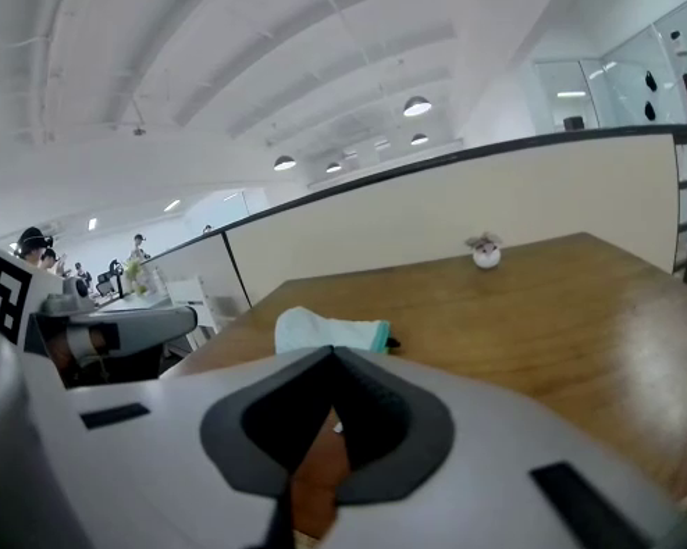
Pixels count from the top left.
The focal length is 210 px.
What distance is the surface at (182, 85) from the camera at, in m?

Roughly 1.979 m.

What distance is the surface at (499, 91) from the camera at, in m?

Roughly 2.081 m.

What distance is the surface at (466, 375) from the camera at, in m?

Roughly 0.228 m.

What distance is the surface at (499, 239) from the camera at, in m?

Roughly 0.400 m.

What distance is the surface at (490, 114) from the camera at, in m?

Roughly 2.657 m.

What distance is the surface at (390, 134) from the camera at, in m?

Roughly 4.931 m.

